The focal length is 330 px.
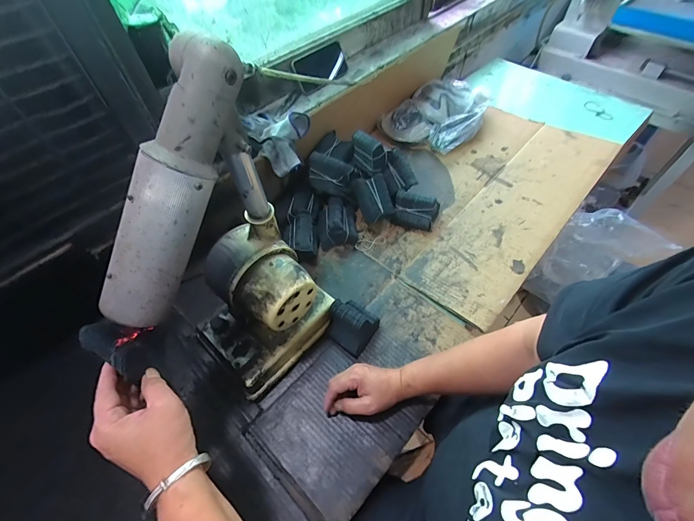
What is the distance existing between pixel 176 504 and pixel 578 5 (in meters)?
1.67

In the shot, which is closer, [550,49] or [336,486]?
[336,486]

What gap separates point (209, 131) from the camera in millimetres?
281

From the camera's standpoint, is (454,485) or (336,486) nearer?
(454,485)

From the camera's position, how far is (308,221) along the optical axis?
67.0 cm

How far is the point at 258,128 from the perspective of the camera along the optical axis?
67.8 cm

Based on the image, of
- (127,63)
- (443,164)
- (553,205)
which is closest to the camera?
(127,63)

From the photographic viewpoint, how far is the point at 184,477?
11.11 inches

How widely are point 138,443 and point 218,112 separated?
294 millimetres

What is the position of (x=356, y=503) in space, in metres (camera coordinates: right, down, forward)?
(0.013, 0.341, 0.459)

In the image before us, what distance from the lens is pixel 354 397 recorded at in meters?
0.50

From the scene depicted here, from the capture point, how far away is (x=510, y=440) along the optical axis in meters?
0.29

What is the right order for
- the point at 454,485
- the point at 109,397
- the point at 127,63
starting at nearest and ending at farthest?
the point at 109,397
the point at 454,485
the point at 127,63

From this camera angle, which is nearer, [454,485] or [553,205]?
[454,485]

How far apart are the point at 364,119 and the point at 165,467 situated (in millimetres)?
860

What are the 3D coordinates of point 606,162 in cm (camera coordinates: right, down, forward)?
(62.8, -23.7, 79.2)

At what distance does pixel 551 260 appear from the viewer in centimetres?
81.3

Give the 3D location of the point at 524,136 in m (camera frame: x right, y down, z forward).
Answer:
(0.496, -0.346, 0.916)

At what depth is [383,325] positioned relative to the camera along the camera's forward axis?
0.61m

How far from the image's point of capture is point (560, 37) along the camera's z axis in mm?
1307

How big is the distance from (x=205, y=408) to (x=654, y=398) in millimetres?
553

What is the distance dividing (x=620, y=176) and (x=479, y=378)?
1859 millimetres

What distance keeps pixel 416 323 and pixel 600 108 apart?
956mm
